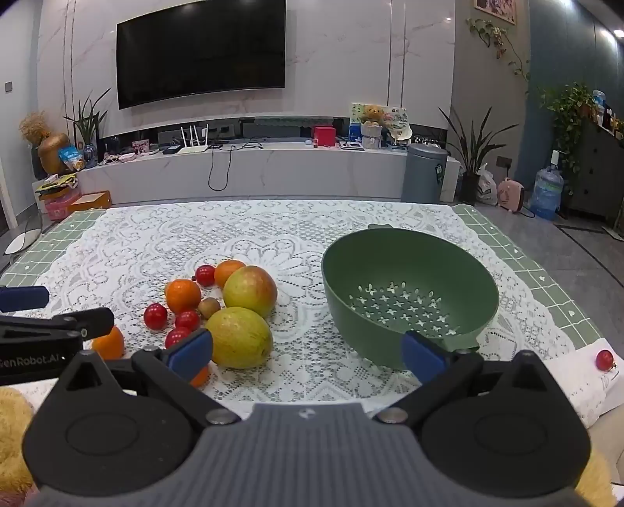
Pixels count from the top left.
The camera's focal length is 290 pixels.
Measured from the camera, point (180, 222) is 584 millimetres away.
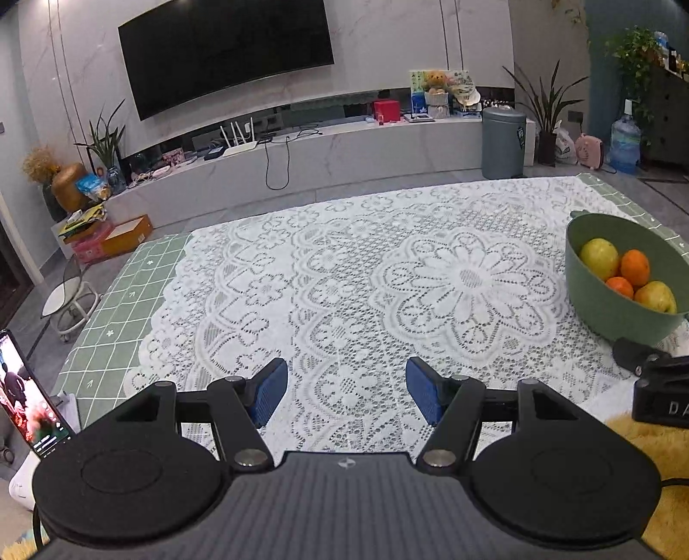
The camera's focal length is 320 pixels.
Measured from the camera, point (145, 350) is 373 millimetres away.
